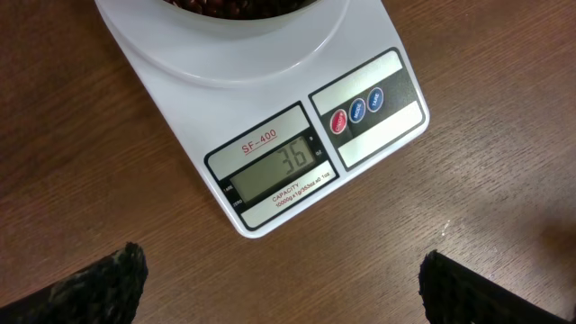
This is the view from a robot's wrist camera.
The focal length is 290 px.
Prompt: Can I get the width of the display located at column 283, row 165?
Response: 1.7 cm

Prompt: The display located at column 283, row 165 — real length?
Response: 5.1 cm

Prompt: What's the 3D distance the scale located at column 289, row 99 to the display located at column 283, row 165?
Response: 4.0 cm

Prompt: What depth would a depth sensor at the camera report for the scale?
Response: 17.6 cm

